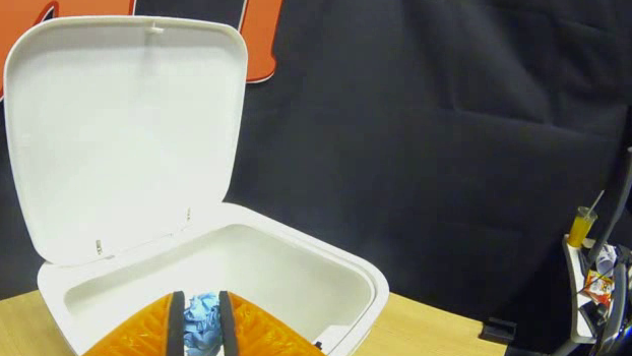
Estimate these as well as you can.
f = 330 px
The Euclidean distance from the surface at (36,160) to the surface at (295,247) measures 8.3in.
In this photo, of the surface at (36,160) and the surface at (259,278), the more distant one is the surface at (259,278).
Between the surface at (295,247) and the surface at (109,149), the one that lies farther from the camera is the surface at (295,247).
From where the picture was taken, the surface at (357,170) is about 33.6in away.
In this image, the depth of the surface at (124,48) is roughly 6.2in.
Looking through the camera, the surface at (345,15) is about 26.8in away.
